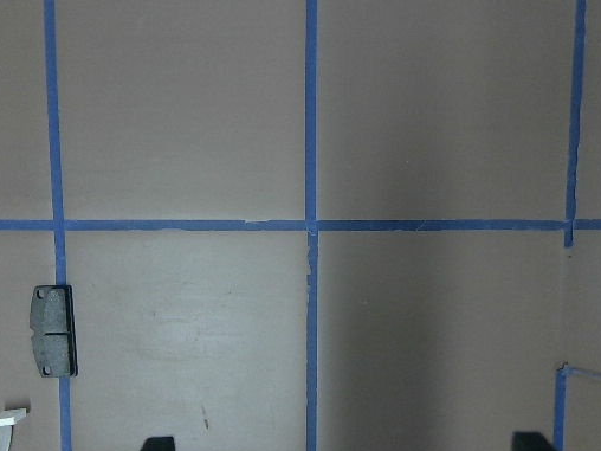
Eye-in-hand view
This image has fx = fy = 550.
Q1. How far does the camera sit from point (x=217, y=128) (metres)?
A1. 0.513 metres from the camera.

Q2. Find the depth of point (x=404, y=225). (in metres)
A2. Around 0.517 metres.

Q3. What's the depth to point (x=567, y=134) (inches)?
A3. It's roughly 20.2 inches from the lens.

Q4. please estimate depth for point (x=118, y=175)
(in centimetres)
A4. Estimated at 51.5 centimetres.

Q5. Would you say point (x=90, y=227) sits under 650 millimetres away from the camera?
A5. Yes.

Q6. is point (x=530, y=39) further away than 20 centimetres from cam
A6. Yes.

